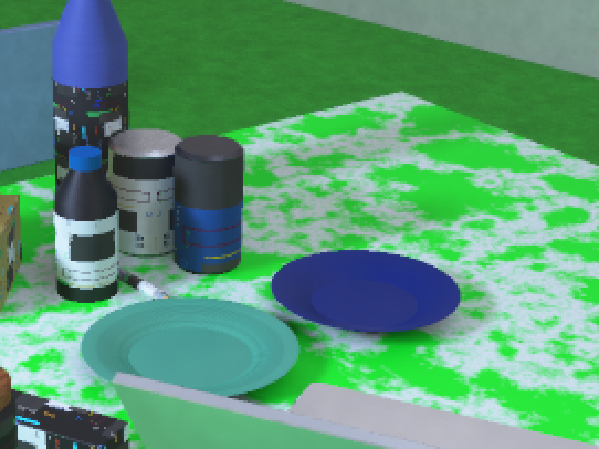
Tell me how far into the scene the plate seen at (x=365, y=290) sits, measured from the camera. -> ~4.6 feet
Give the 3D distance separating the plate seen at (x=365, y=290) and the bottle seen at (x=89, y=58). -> ~1.1 feet
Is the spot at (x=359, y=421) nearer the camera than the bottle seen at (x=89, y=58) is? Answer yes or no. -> yes
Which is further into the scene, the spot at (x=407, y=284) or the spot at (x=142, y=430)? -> the spot at (x=407, y=284)
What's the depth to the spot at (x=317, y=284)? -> ~4.6 feet
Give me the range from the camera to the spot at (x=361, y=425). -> ~3.8 feet
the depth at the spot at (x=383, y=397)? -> ~3.9 feet
